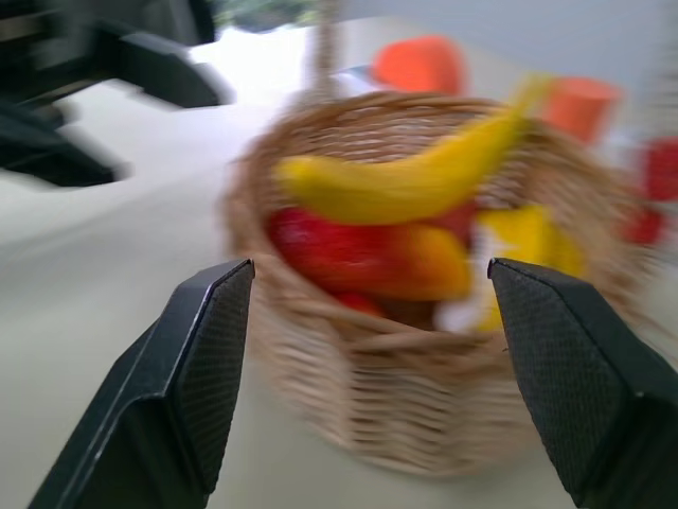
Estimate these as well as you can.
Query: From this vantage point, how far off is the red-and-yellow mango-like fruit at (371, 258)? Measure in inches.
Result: The red-and-yellow mango-like fruit at (371, 258) sits about 7.8 in away.
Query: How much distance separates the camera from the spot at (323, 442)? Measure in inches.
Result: The spot at (323, 442) sits about 7.4 in away.
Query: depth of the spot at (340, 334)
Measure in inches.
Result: 5.3 in, roughly.
